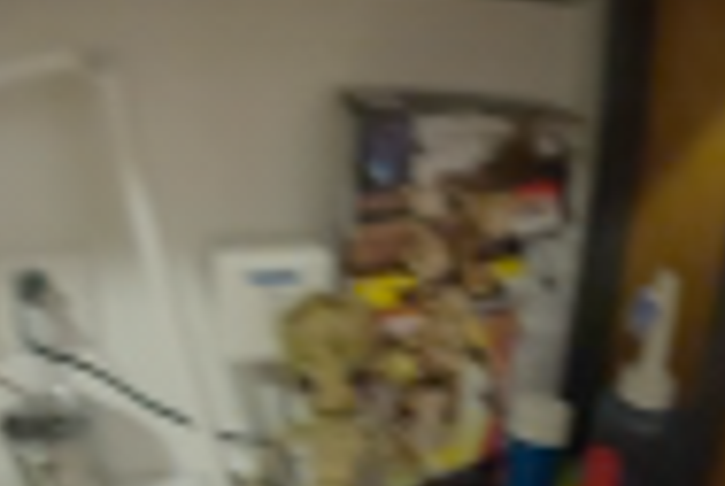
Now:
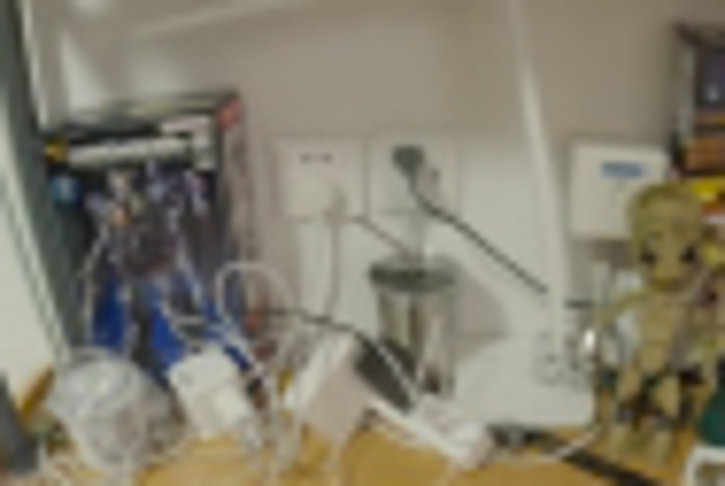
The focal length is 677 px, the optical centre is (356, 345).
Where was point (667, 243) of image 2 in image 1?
[325, 365]
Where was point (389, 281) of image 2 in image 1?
[21, 430]
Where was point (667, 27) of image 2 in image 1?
[328, 97]
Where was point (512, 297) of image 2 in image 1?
[171, 432]
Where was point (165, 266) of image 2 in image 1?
out of view
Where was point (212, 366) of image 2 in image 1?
out of view
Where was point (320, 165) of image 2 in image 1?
out of view
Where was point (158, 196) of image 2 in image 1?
out of view
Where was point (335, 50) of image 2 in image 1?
out of view
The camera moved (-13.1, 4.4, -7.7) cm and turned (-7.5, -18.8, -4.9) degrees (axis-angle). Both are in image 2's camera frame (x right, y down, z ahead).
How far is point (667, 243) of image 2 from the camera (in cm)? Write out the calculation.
Same point in image 1: (325, 365)
Lens distortion: too large to triangulate
Depth by eye ~ 52.9 cm
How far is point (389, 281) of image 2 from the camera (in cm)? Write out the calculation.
Same point in image 1: (21, 430)
Lens distortion: too large to triangulate
Depth by eye ~ 63.7 cm
